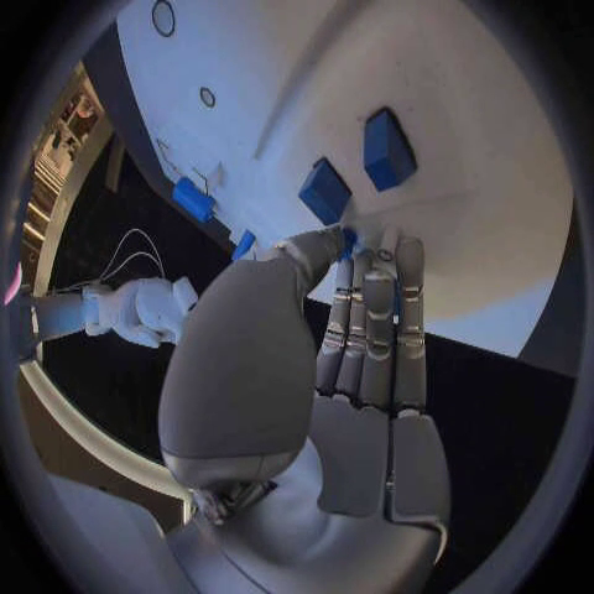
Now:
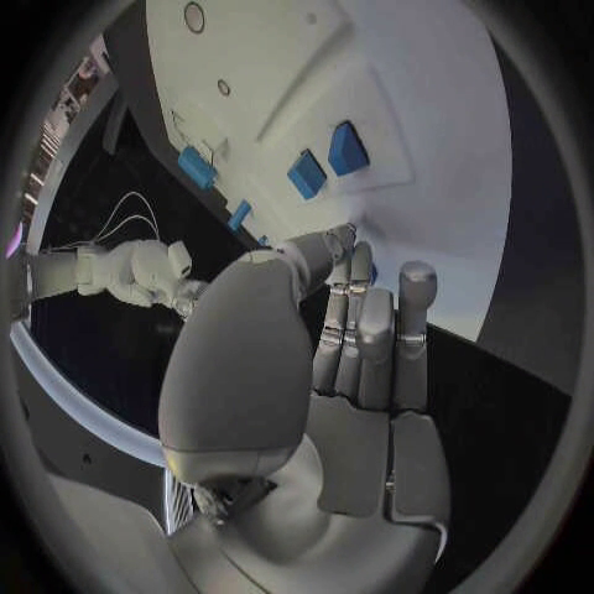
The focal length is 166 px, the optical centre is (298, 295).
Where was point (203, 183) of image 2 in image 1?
[202, 215]
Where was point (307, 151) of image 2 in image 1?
[323, 161]
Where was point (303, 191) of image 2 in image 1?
[323, 215]
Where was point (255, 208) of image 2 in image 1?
[261, 238]
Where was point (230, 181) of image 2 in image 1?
[231, 209]
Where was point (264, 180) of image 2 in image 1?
[268, 205]
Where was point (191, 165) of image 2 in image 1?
[186, 197]
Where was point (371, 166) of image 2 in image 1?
[419, 171]
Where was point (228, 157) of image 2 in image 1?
[225, 183]
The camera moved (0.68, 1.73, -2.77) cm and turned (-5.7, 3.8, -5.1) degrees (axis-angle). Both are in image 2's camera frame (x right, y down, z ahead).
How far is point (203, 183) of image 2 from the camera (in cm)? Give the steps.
Same point in image 1: (202, 215)
Lens distortion: too large to triangulate
Depth by eye ≈ 20.6 cm
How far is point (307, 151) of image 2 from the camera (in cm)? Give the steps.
Same point in image 1: (323, 161)
Lens distortion: too large to triangulate
Depth by eye ≈ 9.1 cm
